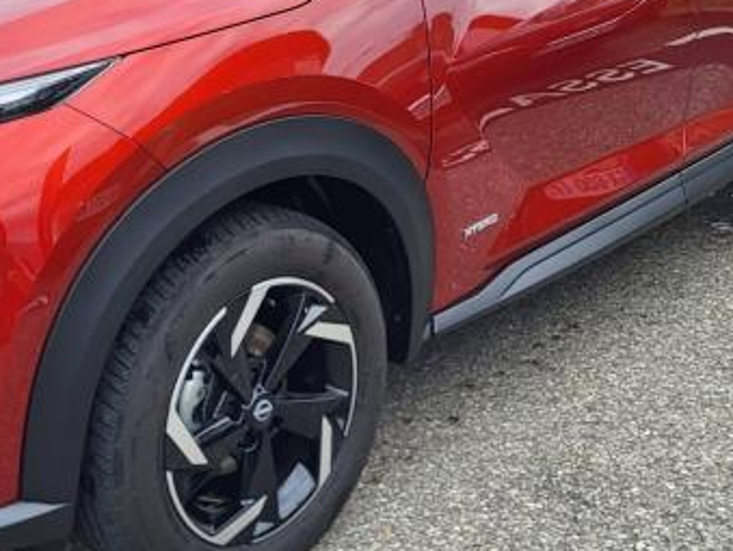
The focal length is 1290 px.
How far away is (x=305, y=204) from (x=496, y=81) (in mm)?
479

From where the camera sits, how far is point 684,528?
2.63 m

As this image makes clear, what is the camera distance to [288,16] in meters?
2.17

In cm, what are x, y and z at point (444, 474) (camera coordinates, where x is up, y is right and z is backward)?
(-43, 16, -281)

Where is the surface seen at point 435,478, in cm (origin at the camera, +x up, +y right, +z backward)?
(-43, 14, -279)

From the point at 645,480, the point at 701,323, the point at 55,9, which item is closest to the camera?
the point at 55,9

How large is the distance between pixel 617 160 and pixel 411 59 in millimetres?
910

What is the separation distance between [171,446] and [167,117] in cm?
54

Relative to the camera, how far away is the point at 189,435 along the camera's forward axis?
2121 millimetres

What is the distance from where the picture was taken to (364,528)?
260 cm

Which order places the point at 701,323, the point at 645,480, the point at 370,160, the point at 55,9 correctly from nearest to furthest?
the point at 55,9
the point at 370,160
the point at 645,480
the point at 701,323

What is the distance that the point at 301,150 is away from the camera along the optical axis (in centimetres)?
218

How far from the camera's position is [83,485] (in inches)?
81.4

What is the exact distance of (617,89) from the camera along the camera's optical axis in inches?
119

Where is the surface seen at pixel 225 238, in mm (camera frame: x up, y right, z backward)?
(60, -231, -2102)

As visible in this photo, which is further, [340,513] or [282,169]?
[340,513]

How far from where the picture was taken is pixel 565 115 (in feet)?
9.35

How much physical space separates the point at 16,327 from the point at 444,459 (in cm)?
128

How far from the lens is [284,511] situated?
7.79 ft

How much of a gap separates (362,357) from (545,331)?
1214 mm

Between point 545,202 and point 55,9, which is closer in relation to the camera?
point 55,9

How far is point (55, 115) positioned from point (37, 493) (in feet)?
1.90

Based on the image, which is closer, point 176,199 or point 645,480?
point 176,199
